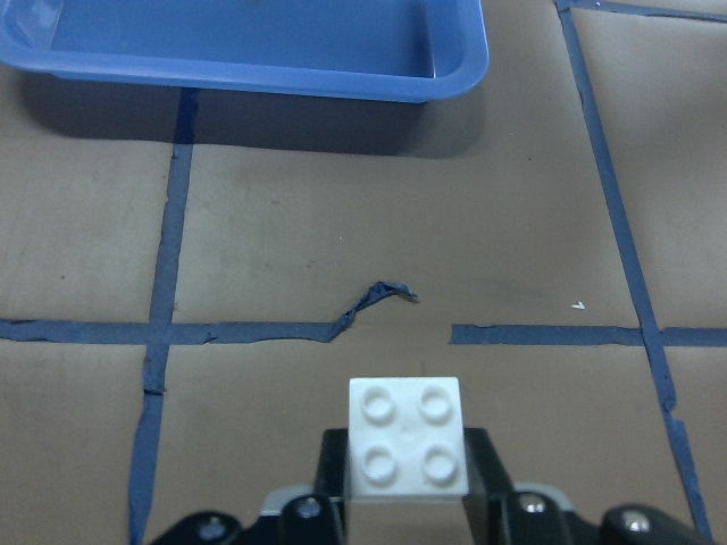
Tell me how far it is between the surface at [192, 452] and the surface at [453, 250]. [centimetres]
15.6 cm

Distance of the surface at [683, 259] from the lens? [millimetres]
292 mm

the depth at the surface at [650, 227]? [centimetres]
29.7 cm

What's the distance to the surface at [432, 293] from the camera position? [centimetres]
26.3 cm

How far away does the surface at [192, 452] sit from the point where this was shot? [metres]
0.219 m

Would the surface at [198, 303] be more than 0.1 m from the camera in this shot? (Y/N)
Y

